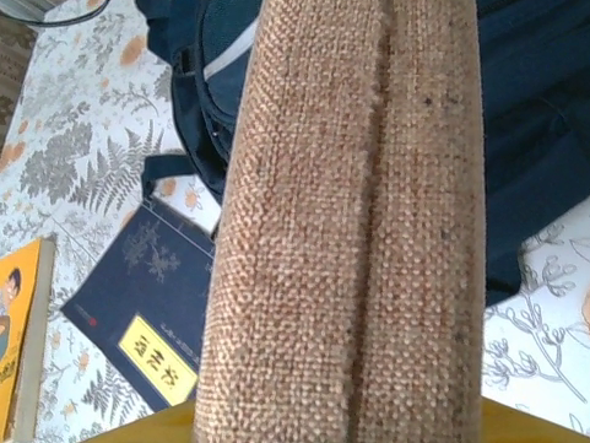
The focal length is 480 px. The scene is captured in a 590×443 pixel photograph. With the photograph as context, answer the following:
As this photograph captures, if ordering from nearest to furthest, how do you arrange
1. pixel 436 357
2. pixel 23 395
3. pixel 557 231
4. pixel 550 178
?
1. pixel 436 357
2. pixel 550 178
3. pixel 557 231
4. pixel 23 395

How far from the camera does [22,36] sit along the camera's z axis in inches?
32.06

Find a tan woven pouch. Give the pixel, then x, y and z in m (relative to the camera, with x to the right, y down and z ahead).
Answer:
(351, 183), at (0.007, -0.005, 0.062)

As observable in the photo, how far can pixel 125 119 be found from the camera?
0.542 meters

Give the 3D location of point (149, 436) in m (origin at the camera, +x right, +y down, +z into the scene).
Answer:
(-0.022, 0.033, 0.072)

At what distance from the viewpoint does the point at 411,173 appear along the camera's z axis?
6.1cm

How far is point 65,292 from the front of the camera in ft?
1.676

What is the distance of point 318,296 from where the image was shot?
58 millimetres

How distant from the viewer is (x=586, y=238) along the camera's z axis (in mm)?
241

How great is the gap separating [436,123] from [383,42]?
0.047 ft

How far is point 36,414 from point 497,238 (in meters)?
0.469

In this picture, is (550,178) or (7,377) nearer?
(550,178)

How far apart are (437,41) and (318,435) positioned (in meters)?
0.054

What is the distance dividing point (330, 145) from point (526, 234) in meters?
0.191

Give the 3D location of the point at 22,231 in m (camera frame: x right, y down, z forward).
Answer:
(-0.339, 0.012, 0.609)

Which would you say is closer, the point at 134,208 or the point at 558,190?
the point at 558,190

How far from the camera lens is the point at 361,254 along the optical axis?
0.194ft

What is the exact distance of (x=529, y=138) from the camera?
0.694ft
